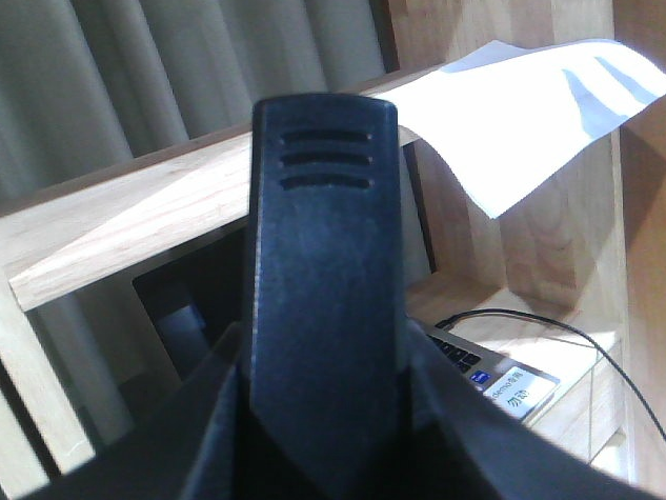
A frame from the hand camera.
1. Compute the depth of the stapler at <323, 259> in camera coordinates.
I'd say 0.098 m.
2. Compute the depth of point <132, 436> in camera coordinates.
I'd say 0.078 m.
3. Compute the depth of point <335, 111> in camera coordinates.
I'd say 0.101 m.
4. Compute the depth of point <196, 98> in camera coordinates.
I'd say 0.690 m.
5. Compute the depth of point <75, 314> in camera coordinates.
I'd say 0.639 m.
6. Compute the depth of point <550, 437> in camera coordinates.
I'd say 0.612 m.
